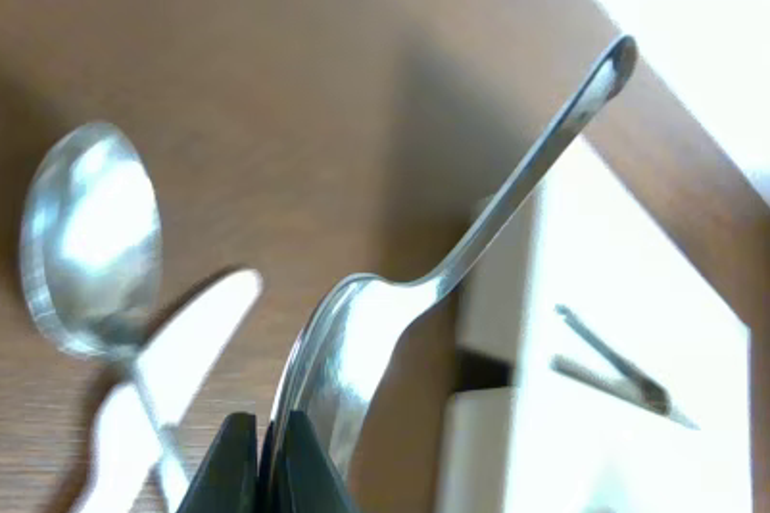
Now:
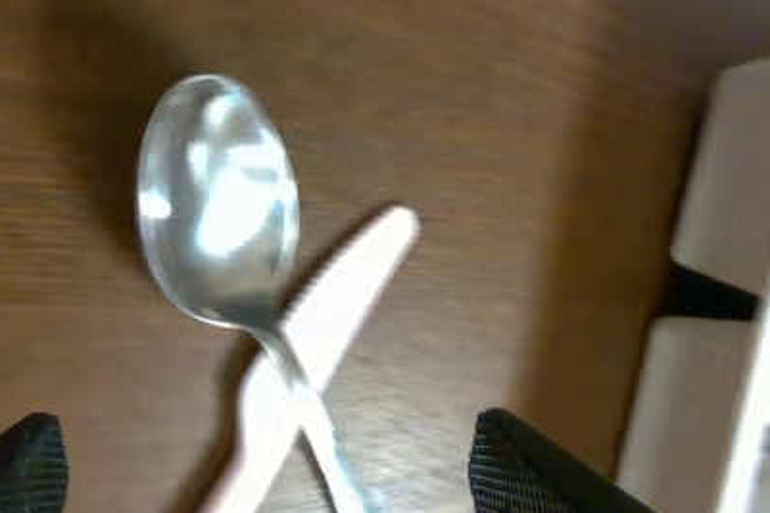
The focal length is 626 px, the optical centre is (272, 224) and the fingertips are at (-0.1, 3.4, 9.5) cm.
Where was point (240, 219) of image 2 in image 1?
[114, 236]
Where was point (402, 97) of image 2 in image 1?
[245, 184]
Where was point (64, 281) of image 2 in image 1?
out of view
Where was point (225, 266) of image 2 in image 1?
[97, 285]
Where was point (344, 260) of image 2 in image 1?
[197, 308]
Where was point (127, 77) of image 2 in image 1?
[22, 141]
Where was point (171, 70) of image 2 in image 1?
[59, 136]
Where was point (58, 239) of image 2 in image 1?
out of view
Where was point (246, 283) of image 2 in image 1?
[114, 306]
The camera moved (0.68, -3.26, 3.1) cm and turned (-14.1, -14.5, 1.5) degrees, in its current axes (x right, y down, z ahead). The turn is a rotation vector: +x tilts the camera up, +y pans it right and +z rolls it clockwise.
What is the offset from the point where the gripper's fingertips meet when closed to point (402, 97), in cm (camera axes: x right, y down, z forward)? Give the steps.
Match in image 1: (245, 184)
Lens distortion: small
Corrected for the turn = (245, 184) rotated by (14.1, 14.5, -1.5) degrees = (406, 19)
Parallax in y = 19 - 97 = -78 px
Pixels from centre = 19 - 224 = -205 px
Depth = (focal length * move down - pixels from centre * move ahead) / parallax = (626 * (-3.26) - (-205) * 3.1) / (-78) = (-2040.76 - (-635.5)) / (-78) = -1405.26 / (-78) = 18.0 cm
Right of the camera = (x - centre x) * depth / focal length = (402 - 272) * 18.0 / 626 = 3.7 cm
Down from the camera = (y - centre y) * depth / focal length = (97 - 224) * 18.0 / 626 = -3.7 cm
From the fingertips = (right, down, depth) - fingertips = (3.7, -3.7, 18.0) - (-0.1, 3.4, 9.5) = (3.8, -7.1, 8.5) cm
Between the fingers? no
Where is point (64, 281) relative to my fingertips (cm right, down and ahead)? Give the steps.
Match in image 1: out of view, so can't triangulate
Depth ≈ 13.9 cm
Right of the camera = (x - centre x) * depth / focal length = (64 - 272) * 13.9 / 626 = -4.6 cm
Down from the camera = (y - centre y) * depth / focal length = (281 - 224) * 13.9 / 626 = 1.3 cm
From the fingertips = (right, down, depth) - fingertips = (-4.6, 1.3, 13.9) - (-0.1, 3.4, 9.5) = (-4.5, -2.1, 4.4) cm
Between the fingers? no
